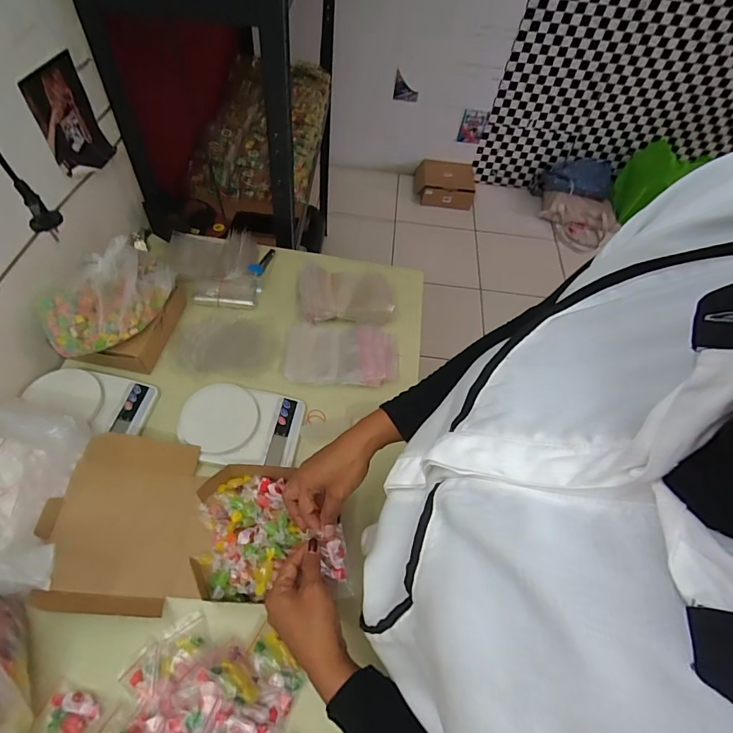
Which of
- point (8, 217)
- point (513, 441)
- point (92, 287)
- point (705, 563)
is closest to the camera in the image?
point (705, 563)

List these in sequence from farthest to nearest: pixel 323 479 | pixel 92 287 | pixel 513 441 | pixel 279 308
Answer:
pixel 279 308
pixel 92 287
pixel 323 479
pixel 513 441

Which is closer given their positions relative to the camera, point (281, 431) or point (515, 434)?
point (515, 434)

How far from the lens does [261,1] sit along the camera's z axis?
1.871 feet

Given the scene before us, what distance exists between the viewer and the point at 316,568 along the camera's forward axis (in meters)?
0.468

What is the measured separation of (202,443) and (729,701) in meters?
0.594

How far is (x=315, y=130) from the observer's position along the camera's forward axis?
1219mm

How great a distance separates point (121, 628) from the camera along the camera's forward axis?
20.38 inches

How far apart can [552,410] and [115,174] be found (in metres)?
0.832

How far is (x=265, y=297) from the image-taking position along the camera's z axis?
0.793m

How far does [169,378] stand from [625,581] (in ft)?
2.199

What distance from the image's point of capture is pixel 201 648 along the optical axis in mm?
507

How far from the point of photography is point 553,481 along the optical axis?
22.7cm

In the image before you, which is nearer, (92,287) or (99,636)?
(99,636)

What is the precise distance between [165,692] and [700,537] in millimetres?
566

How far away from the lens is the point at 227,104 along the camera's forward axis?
3.982ft

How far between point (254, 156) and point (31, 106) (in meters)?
0.650

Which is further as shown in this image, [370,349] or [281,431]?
[370,349]

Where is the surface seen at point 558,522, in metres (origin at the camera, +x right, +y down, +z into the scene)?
(0.095, 0.078, 0.221)

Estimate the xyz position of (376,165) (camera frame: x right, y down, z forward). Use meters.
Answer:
(0.048, -1.022, 2.147)

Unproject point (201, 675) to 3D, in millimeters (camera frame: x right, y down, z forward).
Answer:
(-186, 347, 479)

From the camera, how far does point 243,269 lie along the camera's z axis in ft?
2.620

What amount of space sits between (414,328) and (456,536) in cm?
56.5
